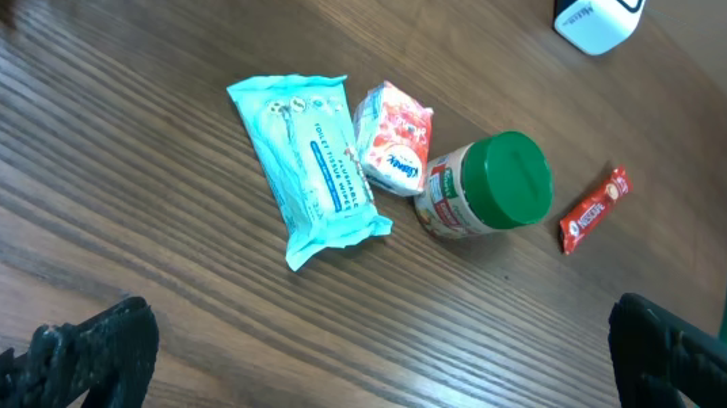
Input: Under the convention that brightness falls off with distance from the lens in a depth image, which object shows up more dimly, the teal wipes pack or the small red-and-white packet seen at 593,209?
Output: The small red-and-white packet.
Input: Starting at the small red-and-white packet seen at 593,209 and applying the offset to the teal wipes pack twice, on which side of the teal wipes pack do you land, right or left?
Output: Left.
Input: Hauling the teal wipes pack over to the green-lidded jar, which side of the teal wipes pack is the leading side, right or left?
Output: Right.
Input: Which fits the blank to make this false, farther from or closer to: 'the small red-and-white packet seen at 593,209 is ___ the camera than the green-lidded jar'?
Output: Closer to.
